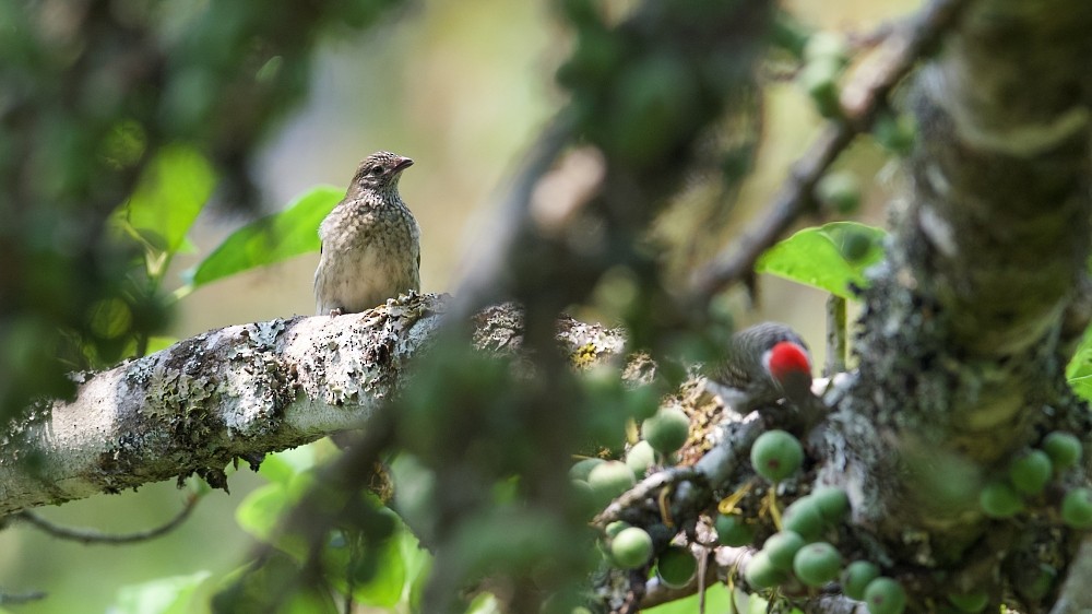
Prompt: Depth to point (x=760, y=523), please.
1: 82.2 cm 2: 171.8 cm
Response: 1: 82.2 cm

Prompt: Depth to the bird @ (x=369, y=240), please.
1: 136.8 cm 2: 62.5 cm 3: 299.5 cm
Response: 1: 136.8 cm

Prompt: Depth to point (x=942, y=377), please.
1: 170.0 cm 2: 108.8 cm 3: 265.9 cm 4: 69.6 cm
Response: 4: 69.6 cm

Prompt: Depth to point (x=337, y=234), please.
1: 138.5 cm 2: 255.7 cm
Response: 1: 138.5 cm

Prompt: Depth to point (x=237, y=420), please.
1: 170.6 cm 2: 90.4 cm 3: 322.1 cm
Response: 2: 90.4 cm

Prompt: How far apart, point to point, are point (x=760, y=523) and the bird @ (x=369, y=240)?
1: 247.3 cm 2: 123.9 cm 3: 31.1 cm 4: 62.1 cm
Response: 4: 62.1 cm

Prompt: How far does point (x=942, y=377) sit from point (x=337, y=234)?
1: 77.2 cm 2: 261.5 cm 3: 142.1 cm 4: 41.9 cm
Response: 1: 77.2 cm

